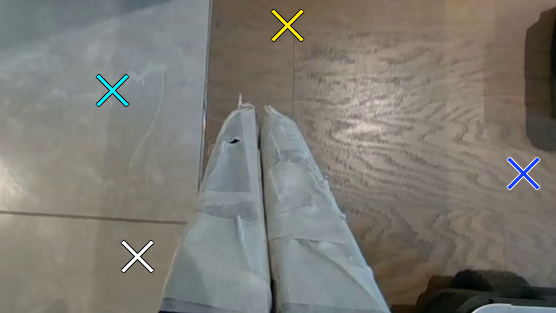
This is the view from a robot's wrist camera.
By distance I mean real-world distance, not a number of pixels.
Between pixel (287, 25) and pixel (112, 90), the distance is 11.3 inches.
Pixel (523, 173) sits 27.8 inches from the camera.
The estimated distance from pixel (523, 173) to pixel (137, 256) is 22.6 inches.
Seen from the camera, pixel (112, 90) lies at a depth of 25.5 inches.
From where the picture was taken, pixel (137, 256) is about 24.5 inches away.
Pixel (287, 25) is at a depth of 27.3 inches.
